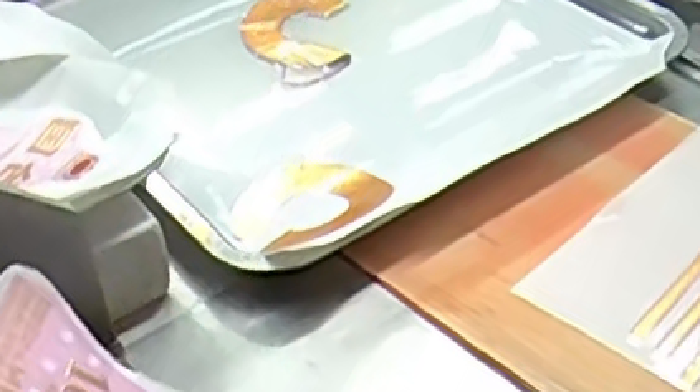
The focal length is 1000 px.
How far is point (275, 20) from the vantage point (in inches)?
26.16

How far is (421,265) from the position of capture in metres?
0.498

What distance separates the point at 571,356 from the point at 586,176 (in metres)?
0.136

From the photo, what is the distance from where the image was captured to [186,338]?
0.474 meters

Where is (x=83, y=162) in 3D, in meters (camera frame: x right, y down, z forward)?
(-0.124, -0.015, 0.465)

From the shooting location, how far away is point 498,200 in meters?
0.538

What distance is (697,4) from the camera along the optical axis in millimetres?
772

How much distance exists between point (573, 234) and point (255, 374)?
0.178 meters

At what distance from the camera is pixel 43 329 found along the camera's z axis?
0.258 metres

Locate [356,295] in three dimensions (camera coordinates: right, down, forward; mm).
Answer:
(3, 49, 490)

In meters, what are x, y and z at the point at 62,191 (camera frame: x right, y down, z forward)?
(-0.130, -0.002, 0.451)

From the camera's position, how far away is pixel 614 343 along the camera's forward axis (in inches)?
17.82

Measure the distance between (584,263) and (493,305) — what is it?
0.165ft

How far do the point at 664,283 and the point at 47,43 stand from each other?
0.344 metres

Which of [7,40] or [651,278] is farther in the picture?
[7,40]

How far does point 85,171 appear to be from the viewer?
0.460m

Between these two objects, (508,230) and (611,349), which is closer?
(611,349)

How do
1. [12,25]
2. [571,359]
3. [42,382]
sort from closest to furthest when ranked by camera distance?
[42,382]
[571,359]
[12,25]

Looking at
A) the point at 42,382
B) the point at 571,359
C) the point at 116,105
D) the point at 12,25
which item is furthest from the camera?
the point at 12,25

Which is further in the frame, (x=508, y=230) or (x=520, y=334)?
(x=508, y=230)

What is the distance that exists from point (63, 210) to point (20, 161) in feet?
0.323

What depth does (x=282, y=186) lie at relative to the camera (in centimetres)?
54.3

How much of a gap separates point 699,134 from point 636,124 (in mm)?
35
